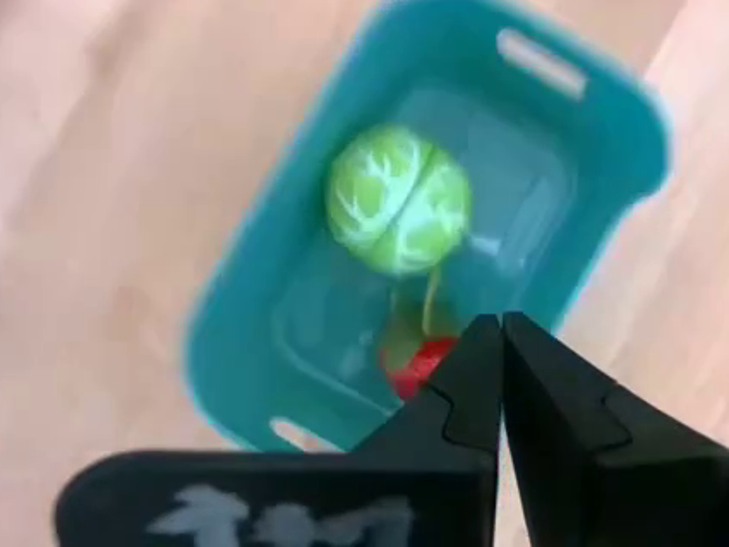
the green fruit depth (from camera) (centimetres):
17.9
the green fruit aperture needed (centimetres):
4.9
